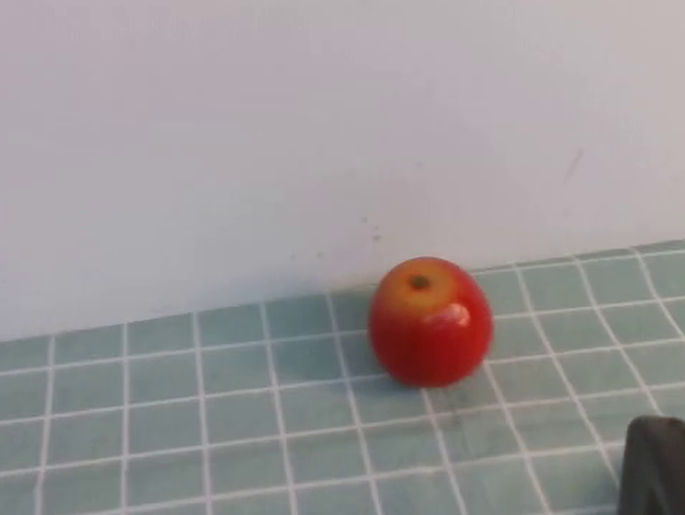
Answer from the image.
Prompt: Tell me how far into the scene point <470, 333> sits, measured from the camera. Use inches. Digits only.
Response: 22.4

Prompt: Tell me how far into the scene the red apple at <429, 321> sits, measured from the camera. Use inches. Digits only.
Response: 22.1

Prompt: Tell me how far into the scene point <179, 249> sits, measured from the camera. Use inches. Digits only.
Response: 23.9

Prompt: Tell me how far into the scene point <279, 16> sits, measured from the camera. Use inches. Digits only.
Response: 19.7

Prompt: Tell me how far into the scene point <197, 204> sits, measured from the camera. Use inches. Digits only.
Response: 23.0

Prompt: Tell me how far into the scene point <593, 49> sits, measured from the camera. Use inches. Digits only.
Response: 22.4

